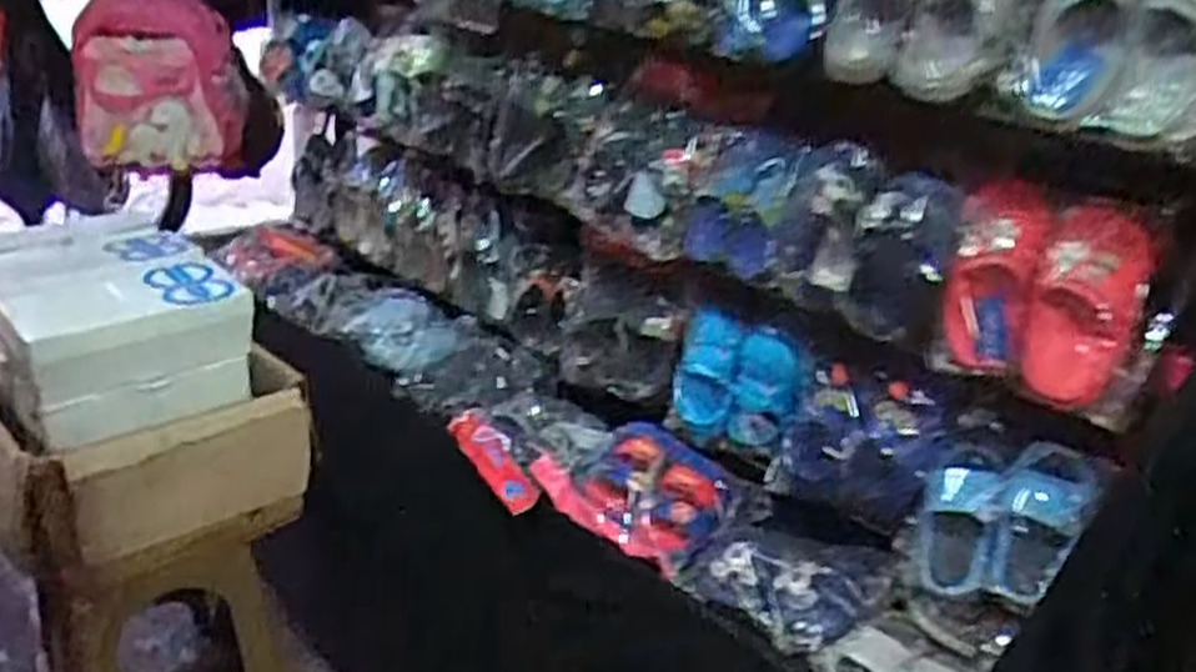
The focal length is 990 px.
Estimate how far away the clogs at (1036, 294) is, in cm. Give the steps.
Opposite edges: (1100, 201), (1048, 403)
True size ≈ 19.3 cm
Apparent size = √((1100 − 1048)² + (403 − 201)²) = 209 px
Depth = focal length × true size ÷ apparent size = 990 × 19.3 ÷ 209 = 91.4 cm
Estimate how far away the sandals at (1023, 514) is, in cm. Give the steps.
Opposite edges: (918, 510), (1094, 510)
True size ≈ 18.6 cm
Apparent size = 1094 − 918 = 176 px
Depth = focal length × true size ÷ apparent size = 990 × 18.6 ÷ 176 = 104.6 cm
